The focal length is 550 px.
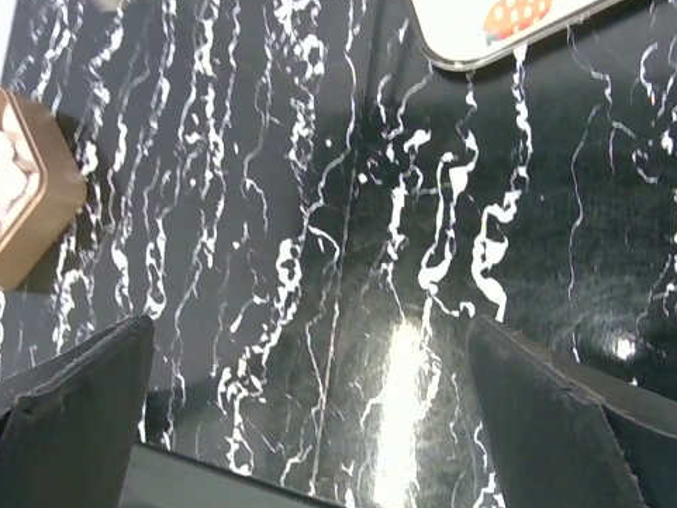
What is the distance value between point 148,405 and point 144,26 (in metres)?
0.425

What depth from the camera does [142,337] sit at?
0.139m

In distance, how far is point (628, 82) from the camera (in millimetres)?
373

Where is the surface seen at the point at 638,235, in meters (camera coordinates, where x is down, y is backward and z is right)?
(-0.012, -0.355, 0.189)

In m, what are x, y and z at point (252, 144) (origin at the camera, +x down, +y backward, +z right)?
(-0.104, -0.519, -0.081)

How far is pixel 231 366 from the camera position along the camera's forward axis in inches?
19.21

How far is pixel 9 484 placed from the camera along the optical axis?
7.8cm

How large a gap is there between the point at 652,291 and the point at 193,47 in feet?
1.592

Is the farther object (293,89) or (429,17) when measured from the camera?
(293,89)

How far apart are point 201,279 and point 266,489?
19.7cm

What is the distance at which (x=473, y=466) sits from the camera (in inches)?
14.88

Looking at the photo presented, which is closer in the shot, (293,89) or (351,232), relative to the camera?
(351,232)

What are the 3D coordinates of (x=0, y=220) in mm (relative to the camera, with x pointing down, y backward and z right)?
(-41, -647, -410)

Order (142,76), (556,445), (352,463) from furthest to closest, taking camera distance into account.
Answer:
(142,76), (352,463), (556,445)

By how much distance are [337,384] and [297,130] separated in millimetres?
226

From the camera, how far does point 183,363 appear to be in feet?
1.688

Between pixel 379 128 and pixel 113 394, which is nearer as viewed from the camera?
pixel 113 394

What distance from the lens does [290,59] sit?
514 millimetres

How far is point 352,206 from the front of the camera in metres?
0.456

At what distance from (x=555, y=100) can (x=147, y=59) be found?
44.4 centimetres

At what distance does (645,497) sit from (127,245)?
573mm

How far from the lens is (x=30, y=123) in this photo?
24.76 inches

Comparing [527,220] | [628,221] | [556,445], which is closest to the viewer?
[556,445]
